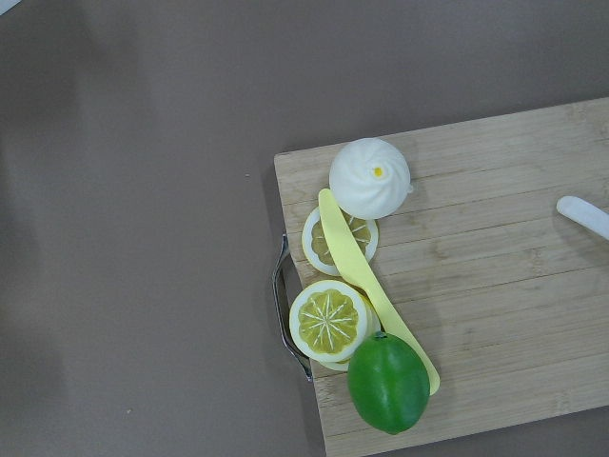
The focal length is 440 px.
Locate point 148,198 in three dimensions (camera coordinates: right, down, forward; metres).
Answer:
(-0.125, -0.026, 0.355)

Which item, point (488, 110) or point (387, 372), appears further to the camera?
point (488, 110)

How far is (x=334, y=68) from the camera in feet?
1.198

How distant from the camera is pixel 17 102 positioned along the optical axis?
0.357m

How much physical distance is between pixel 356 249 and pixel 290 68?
0.159 m

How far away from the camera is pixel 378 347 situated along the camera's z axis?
0.299 metres

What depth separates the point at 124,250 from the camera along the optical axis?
1.156 ft

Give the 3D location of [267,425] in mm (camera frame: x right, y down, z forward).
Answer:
(-29, 152, 347)

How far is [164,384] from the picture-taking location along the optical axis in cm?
34.7

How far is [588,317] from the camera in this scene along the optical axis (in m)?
0.348

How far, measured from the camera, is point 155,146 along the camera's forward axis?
0.358 meters

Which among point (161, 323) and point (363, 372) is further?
point (161, 323)

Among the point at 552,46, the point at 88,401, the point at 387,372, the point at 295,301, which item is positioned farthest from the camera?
the point at 552,46

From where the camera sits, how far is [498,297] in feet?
1.135

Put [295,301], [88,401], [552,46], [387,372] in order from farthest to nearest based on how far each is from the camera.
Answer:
[552,46] → [88,401] → [295,301] → [387,372]

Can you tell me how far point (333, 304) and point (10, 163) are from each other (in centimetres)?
28.1

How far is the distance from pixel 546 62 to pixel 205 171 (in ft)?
0.979

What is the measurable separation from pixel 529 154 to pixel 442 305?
139 millimetres

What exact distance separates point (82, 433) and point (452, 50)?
42.8cm

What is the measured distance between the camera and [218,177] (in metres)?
0.357

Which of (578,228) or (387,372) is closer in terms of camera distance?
(387,372)

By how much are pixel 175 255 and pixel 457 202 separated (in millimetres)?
227

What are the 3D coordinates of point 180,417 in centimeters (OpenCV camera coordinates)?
(-9.7, 14.6, 34.6)
